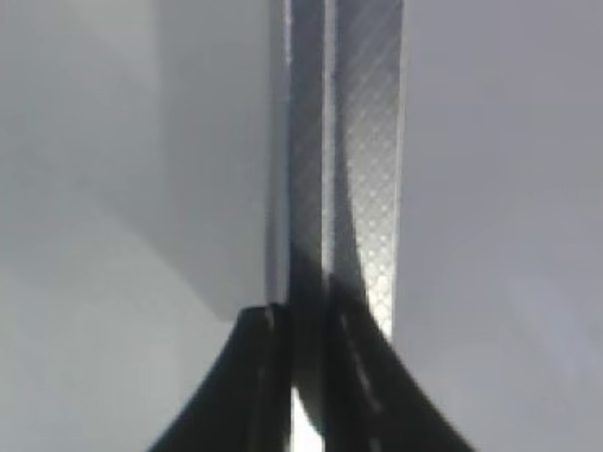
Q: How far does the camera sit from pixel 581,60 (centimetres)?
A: approx. 12.1 centimetres
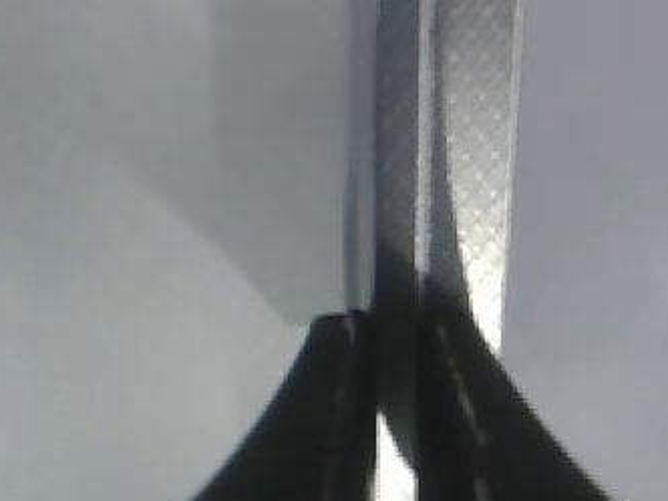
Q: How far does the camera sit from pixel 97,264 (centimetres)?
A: approx. 13.4 centimetres
